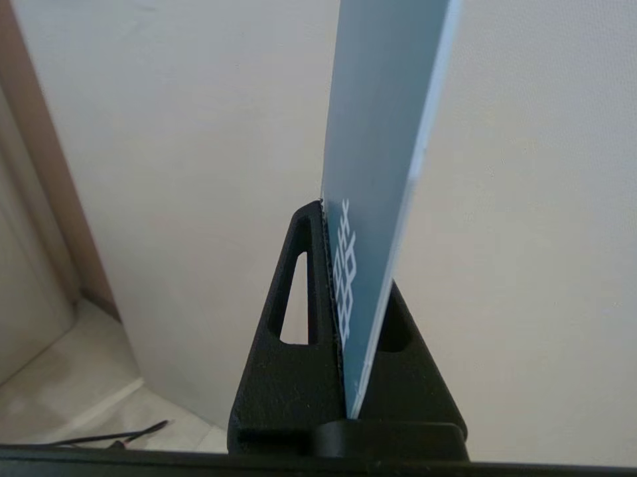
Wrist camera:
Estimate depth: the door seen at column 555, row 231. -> ~32.9cm
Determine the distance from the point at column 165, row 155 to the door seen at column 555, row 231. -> ~37.2cm
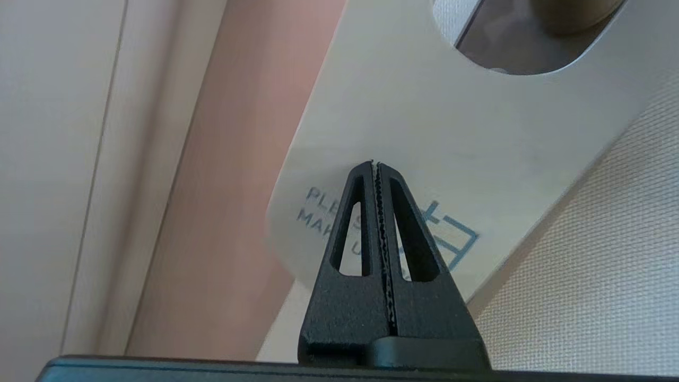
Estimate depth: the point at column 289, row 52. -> ~33.1cm
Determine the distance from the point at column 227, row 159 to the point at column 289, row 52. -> ~15.5cm
